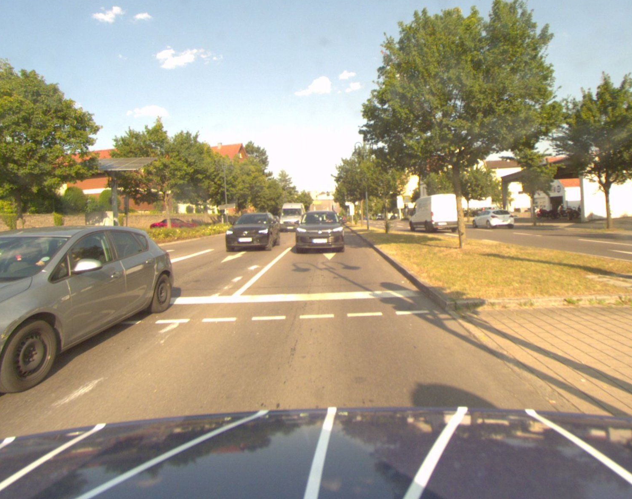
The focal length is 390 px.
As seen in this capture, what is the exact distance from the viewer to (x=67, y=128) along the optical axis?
17.2m

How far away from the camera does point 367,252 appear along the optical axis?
1516cm

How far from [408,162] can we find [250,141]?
6902cm

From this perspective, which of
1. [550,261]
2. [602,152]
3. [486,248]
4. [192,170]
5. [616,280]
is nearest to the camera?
[616,280]

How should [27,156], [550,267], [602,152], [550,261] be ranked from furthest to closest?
[602,152] > [27,156] > [550,261] > [550,267]

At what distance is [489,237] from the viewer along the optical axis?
20.4 m

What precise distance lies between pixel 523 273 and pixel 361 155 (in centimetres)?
2565

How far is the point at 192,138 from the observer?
86.5 ft

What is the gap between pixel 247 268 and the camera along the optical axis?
11.7 m

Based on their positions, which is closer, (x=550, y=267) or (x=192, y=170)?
(x=550, y=267)

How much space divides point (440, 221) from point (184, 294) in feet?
60.0

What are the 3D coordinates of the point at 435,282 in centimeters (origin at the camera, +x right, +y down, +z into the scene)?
(249, 66, 796)

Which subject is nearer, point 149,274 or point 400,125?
point 149,274

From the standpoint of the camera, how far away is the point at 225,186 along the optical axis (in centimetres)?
3769

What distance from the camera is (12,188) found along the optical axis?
1618cm

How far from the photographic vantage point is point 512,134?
10.1m

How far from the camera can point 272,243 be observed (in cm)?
1668

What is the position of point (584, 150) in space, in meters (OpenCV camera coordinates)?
(15.15, -5.53, 20.60)

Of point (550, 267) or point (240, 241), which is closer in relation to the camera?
point (550, 267)

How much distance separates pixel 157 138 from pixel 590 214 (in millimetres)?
31152

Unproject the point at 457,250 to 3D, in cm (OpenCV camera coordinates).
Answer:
(490, 3, 1308)

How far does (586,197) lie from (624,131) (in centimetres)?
932

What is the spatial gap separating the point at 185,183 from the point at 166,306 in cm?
2041
